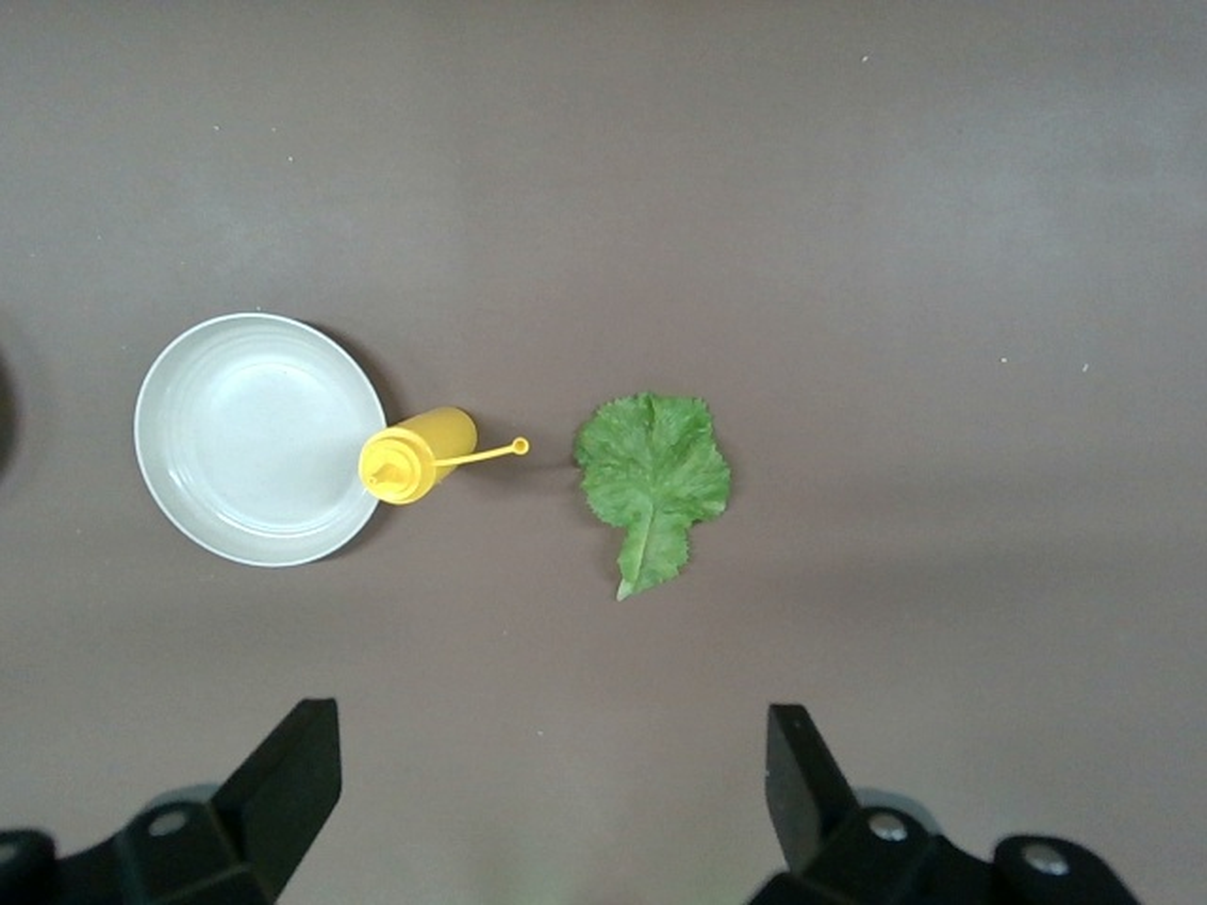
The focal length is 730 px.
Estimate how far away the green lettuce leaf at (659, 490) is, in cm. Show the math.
Real size ~ 14.2 cm
Edge pixels: (630, 396), (683, 565)
Size in the image = sqrt((683 - 630)**2 + (565 - 396)**2) = 177 px
Depth = focal length * real size / size in the image = 730 * 14.2 / 177 = 58.6 cm
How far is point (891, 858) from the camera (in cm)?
9.7
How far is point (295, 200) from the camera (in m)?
0.552
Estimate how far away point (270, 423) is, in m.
0.579
